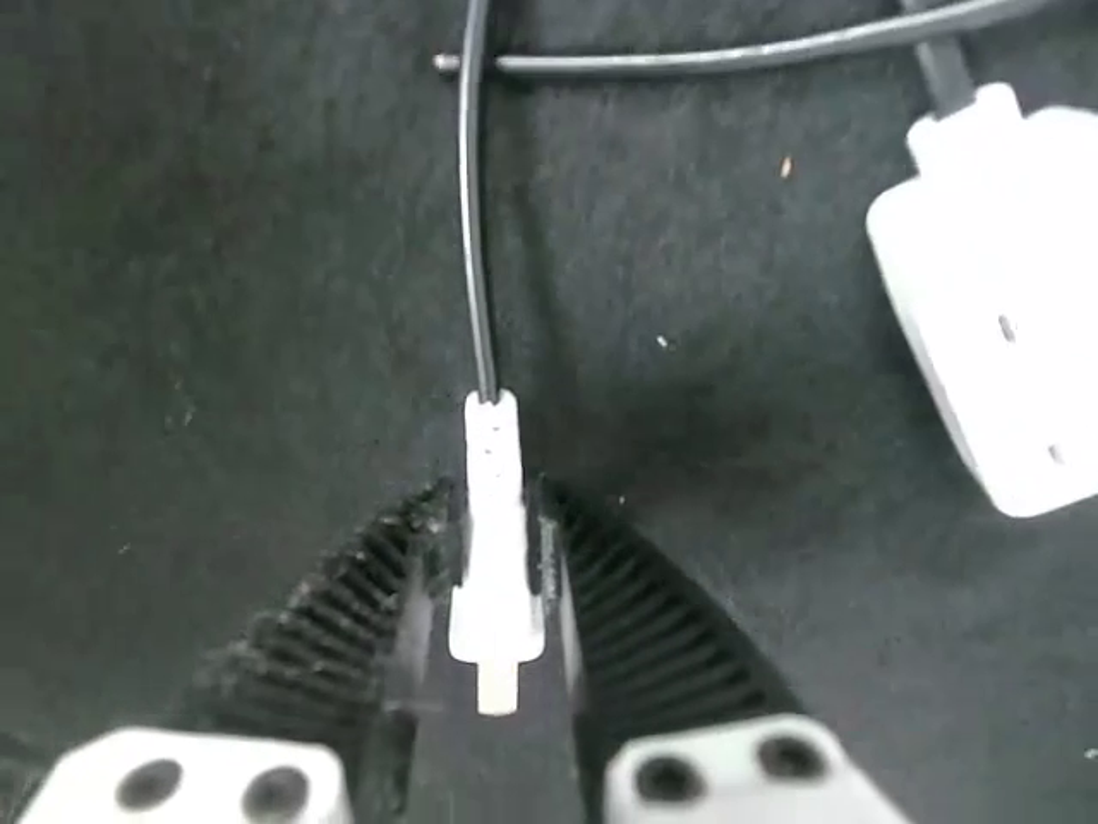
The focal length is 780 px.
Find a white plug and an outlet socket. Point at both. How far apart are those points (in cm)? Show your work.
White plug: at (494, 575), depth ~ 12.8 cm
Outlet socket: at (987, 344), depth ~ 11.5 cm
Difference in the image plane ~ 8.2 cm
Depth difference = 12.8 - 11.5 = 1.3 cm
Straight-line distance = sqrt(difference in the image plane**2 + depth difference**2) = sqrt(8.2**2 + 1.3**2) = 8.3 cm
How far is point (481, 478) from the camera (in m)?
0.129
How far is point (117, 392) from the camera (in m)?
0.141
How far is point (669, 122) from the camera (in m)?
0.111
